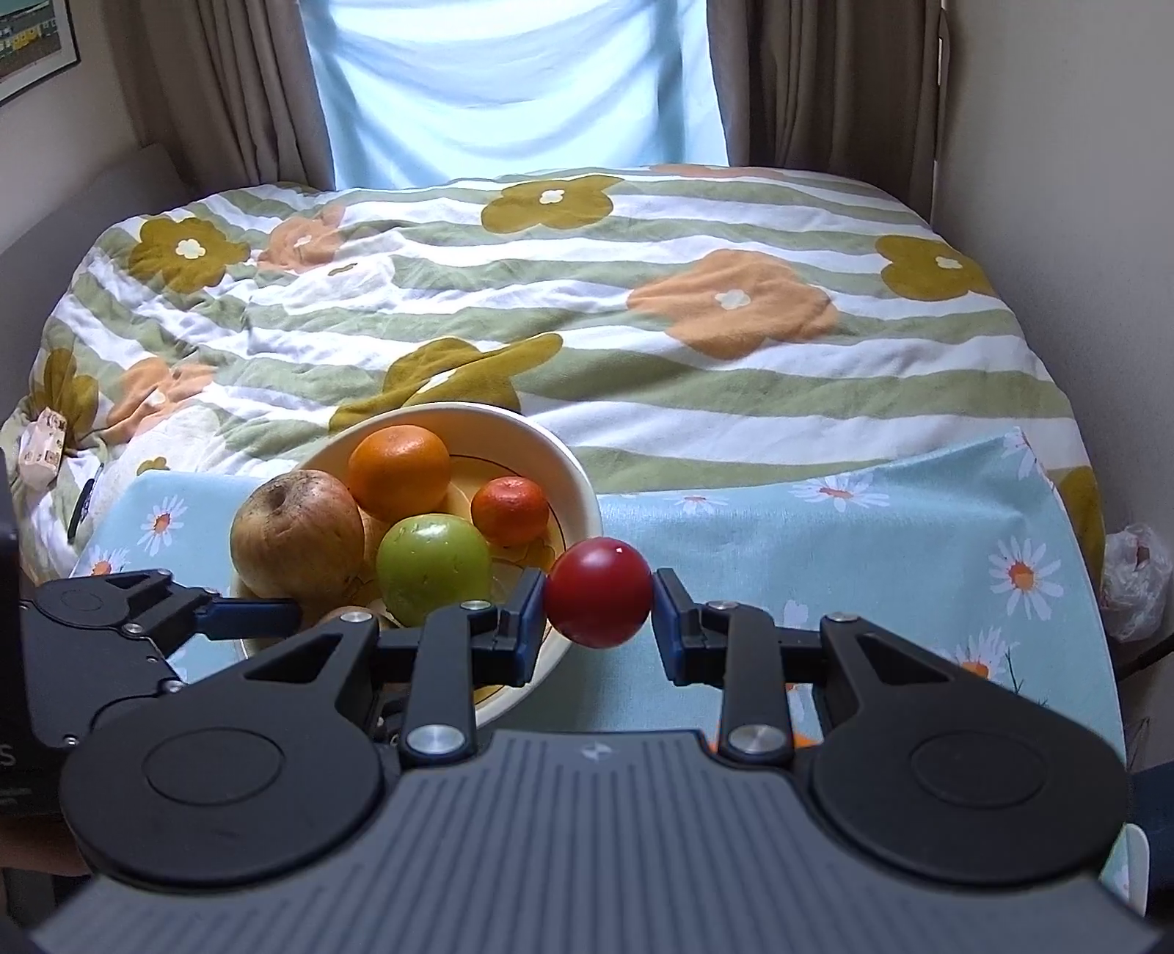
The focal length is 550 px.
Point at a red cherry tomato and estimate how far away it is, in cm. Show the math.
Position in the image: (596, 597)
Opposite edges: (572, 640), (626, 544)
Size in pixels = sqrt((626 - 572)**2 + (640 - 544)**2) = 110 px
Physical size ~ 2.9 cm
Depth = focal length * physical size / size in pixels = 550 * 2.9 / 110 = 14.5 cm
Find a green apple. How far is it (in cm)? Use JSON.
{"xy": [434, 561], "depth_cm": 22.3}
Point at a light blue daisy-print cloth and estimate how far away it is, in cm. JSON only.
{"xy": [955, 548], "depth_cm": 25.2}
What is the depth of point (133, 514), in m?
0.327
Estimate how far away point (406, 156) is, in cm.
136.0
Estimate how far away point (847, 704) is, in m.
0.067
